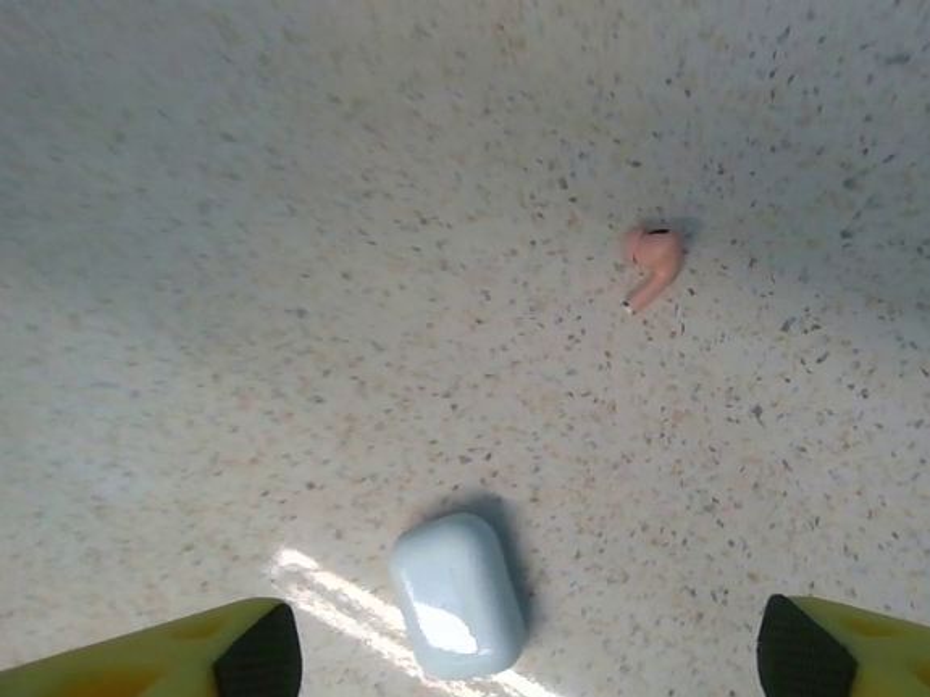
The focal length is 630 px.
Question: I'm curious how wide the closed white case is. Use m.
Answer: 0.043 metres.

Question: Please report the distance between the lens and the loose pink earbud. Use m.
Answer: 0.223 metres.

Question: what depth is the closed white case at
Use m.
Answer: 0.228 metres.

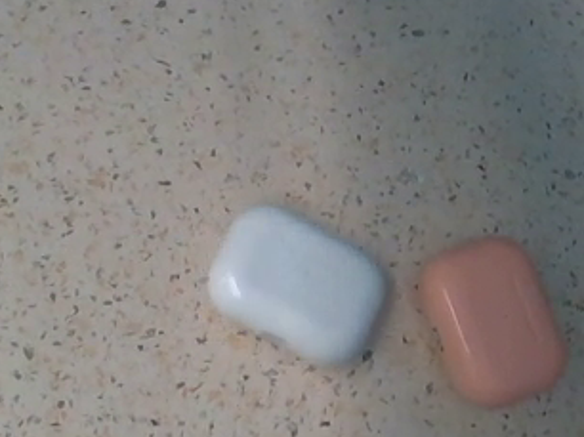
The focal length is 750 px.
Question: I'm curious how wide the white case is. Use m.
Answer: 0.045 metres.

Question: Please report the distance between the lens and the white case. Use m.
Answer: 0.269 metres.

